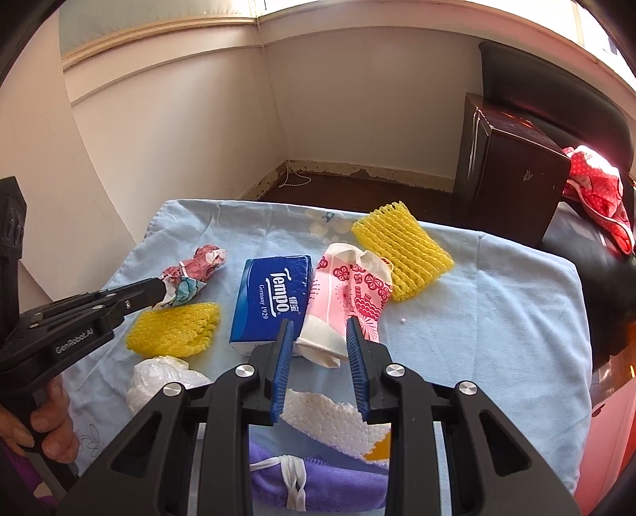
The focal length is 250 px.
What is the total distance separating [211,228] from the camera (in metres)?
0.271

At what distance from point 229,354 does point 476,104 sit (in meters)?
0.768

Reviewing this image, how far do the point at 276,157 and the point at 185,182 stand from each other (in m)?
0.611

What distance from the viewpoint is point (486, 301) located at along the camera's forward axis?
164 mm

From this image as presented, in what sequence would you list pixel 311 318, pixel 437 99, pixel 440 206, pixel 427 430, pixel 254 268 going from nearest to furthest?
pixel 427 430 < pixel 311 318 < pixel 254 268 < pixel 437 99 < pixel 440 206

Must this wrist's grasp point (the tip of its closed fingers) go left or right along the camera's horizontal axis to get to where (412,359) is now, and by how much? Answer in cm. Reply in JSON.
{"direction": "right", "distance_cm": 6.2}

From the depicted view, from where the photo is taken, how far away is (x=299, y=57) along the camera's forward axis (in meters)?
0.864

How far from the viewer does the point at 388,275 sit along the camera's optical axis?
0.169 m

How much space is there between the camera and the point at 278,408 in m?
0.072

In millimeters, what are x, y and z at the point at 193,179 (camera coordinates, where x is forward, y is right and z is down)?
(856, -504, -332)

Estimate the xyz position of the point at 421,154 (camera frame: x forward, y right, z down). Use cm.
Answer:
(103.7, 49.9, -52.3)

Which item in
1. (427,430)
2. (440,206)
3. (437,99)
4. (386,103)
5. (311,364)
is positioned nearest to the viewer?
(427,430)

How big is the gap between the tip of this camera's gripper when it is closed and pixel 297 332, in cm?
2.2

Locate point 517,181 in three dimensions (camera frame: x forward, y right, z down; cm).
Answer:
(31.6, 35.9, -14.6)

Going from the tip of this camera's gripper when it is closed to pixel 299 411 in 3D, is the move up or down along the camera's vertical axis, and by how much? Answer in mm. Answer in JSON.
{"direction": "down", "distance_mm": 49}

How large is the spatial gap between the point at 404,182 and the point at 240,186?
838 mm

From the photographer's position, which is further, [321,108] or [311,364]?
[321,108]

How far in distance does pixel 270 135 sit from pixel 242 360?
1280mm

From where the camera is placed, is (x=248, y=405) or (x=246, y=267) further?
(x=246, y=267)

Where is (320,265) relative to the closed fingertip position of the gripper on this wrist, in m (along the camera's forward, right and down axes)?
(0.032, 0.000, -0.034)

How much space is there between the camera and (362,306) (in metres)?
0.153

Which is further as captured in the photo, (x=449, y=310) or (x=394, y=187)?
(x=394, y=187)

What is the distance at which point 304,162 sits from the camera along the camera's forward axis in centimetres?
134.8

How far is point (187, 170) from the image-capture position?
814mm

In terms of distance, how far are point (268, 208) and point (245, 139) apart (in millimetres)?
986

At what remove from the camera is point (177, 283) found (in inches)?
7.13

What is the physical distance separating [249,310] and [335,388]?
0.254 ft
